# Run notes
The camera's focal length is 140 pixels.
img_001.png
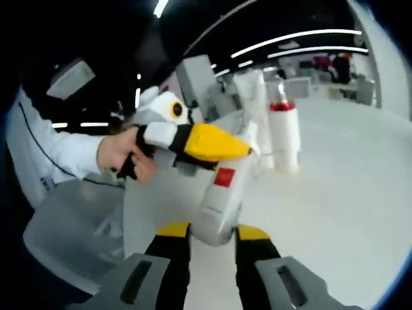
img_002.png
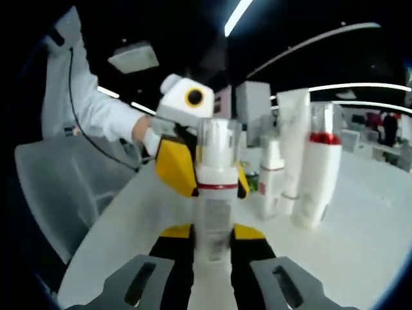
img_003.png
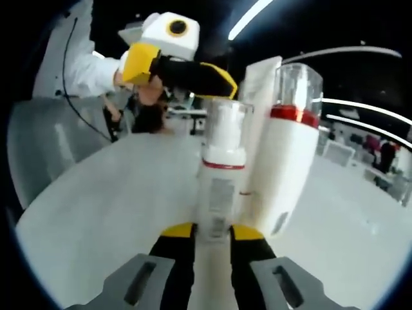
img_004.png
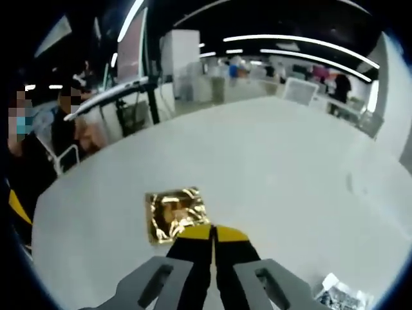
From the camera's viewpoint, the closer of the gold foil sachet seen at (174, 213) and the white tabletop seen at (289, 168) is the gold foil sachet.
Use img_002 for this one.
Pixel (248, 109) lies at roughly 420.3 cm from the camera.
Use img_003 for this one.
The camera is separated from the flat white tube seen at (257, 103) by 12.4 cm.
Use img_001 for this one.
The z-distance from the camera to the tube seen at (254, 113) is 22.0 cm.
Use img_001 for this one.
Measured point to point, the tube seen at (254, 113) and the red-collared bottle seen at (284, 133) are 6.2 cm apart.
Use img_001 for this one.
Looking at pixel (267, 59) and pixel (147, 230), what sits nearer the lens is pixel (147, 230).
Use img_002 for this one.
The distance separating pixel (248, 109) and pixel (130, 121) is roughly 450.1 cm.
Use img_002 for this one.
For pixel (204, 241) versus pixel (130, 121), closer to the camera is pixel (204, 241).
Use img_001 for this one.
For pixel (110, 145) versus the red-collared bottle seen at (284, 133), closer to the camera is pixel (110, 145).
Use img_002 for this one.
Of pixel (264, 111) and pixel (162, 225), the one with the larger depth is pixel (264, 111).
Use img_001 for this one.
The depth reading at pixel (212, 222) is 9.3 cm.
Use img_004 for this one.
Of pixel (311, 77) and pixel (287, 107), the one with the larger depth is pixel (311, 77).
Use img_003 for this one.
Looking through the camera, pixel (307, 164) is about 9.2 cm away.
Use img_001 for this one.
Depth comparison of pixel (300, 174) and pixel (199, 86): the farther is pixel (199, 86).
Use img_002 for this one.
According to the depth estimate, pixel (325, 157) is 11.4 cm from the camera.
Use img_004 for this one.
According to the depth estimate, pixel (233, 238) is 7.9 cm from the camera.
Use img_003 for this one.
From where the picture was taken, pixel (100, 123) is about 37.3 cm away.
